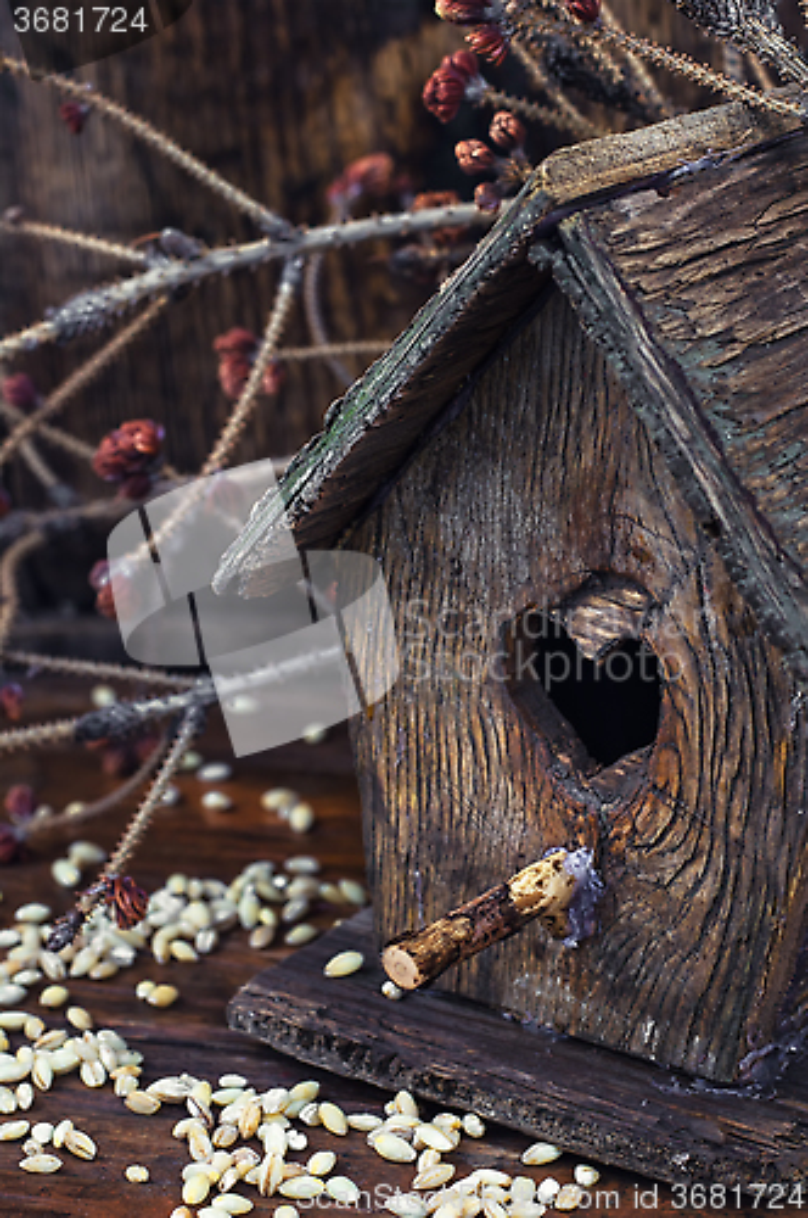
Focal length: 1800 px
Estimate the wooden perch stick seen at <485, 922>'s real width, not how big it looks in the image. About 1 cm.
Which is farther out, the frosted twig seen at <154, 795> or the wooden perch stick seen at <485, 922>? The frosted twig.
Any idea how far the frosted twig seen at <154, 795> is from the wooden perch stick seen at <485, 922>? About 10 cm.
